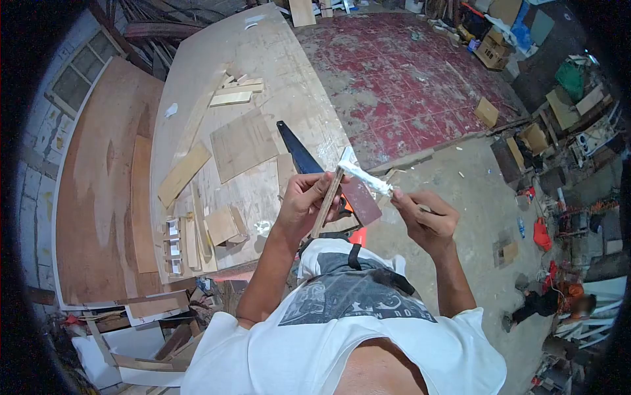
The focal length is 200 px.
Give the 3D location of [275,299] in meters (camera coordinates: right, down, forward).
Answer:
(-0.092, 0.171, 0.328)

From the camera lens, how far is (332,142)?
85.6 cm

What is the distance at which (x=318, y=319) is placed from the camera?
23.2cm

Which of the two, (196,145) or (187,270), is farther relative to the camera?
(196,145)

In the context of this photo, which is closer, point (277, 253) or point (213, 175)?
point (277, 253)

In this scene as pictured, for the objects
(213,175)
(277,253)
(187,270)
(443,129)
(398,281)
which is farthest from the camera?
(443,129)

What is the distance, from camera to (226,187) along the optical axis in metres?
0.838

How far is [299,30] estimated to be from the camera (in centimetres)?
182.3

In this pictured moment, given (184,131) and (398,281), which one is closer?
(398,281)

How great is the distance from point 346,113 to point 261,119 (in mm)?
878

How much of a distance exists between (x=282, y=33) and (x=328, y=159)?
115.7cm

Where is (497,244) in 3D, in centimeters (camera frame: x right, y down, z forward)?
(164.7, 39.1, 140.5)

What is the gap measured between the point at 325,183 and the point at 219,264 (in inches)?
28.46

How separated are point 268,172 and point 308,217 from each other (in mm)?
578

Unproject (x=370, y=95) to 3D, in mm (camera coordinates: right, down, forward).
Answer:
(384, -962, 1575)

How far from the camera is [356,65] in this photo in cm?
166.7

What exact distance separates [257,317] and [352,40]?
254.3 cm

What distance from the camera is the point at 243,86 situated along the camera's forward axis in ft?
3.110

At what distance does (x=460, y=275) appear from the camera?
306 millimetres

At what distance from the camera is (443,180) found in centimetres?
151.2

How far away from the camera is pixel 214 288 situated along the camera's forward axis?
141.9cm

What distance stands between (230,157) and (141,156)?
1.145 metres

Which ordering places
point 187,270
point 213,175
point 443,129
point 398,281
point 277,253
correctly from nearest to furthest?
point 277,253 < point 398,281 < point 187,270 < point 213,175 < point 443,129
